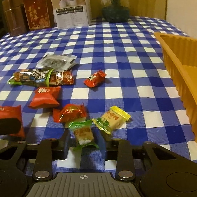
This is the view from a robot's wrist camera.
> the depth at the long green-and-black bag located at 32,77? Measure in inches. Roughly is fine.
10 in
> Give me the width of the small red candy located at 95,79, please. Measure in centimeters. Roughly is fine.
2 cm
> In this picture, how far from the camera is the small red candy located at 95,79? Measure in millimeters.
238 mm
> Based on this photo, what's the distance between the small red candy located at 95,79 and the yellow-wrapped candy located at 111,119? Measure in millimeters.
83 mm
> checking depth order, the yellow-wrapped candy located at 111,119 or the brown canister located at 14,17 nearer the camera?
the yellow-wrapped candy
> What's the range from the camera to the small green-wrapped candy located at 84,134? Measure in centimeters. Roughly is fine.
16 cm
